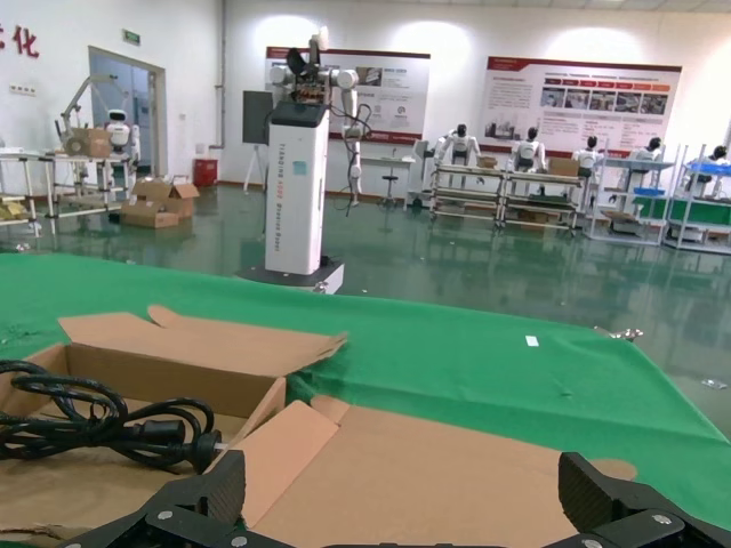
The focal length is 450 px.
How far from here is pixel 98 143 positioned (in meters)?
4.582

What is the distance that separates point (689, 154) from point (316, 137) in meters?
5.418

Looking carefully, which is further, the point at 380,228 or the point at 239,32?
the point at 239,32

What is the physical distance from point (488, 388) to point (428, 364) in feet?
0.279

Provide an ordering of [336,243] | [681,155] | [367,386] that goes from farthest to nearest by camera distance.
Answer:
[681,155] → [336,243] → [367,386]

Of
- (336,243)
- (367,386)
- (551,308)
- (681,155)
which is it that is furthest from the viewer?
(681,155)

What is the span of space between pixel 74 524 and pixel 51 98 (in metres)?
5.816

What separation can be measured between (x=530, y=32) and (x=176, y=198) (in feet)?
15.891

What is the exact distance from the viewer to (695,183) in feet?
16.339

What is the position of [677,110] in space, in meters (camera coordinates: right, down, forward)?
(3.893, -2.094, 5.555)

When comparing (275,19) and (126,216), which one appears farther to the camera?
(275,19)

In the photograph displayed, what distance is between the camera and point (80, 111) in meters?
4.987

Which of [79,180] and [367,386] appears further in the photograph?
[79,180]

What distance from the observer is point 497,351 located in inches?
25.62

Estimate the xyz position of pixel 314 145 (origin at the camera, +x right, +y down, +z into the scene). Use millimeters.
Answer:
(-289, -713, 2429)

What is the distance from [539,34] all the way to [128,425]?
21.809 ft

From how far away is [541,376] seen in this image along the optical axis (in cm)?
58.9

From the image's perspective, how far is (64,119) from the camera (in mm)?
4744

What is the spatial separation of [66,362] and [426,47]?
253.29 inches

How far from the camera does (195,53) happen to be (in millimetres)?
6260

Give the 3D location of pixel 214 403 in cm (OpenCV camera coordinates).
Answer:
(-16.1, 13.3, 46.7)

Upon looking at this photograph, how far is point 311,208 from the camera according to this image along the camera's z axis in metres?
2.515

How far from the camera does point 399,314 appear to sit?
0.757m
